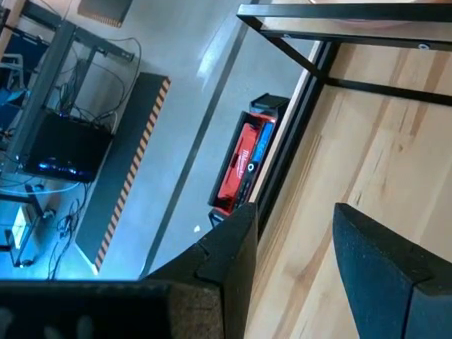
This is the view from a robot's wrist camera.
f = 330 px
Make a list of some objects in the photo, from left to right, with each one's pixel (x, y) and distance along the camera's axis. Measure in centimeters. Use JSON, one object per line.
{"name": "black computer monitor", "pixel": [63, 147], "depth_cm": 246.7}
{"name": "black anti-fatigue mat", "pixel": [116, 178], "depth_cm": 244.2}
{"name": "red tool case", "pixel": [251, 139], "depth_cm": 113.4}

